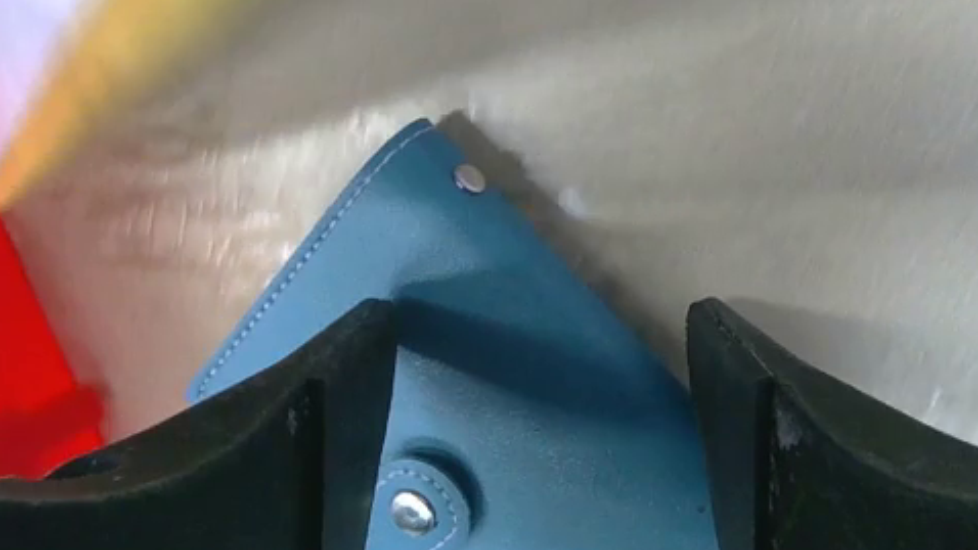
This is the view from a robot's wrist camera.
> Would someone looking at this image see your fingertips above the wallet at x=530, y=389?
Yes.
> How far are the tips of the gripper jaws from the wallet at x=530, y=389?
13 millimeters.
